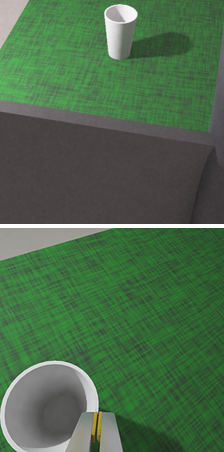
Where along the depth axis is the spot at (206, 261), counting from the camera? 43.9 cm
The spot at (51, 446) or the cup at (46, 406), farther from camera? The cup at (46, 406)
Distance of the spot at (208, 315) from the lens? 37.4 cm
The spot at (4, 353) — depth? 28.3 cm
Along the viewing direction, how far away is the spot at (104, 308)? 34.2 cm
How far would I have to move to get from the cup at (46, 406) to the spot at (51, 446) in a straight line? 9.1 cm
What distance is there between the spot at (208, 315) and the spot at (159, 438)? 24.5 cm
distance camera the spot at (159, 438) 26.8 cm
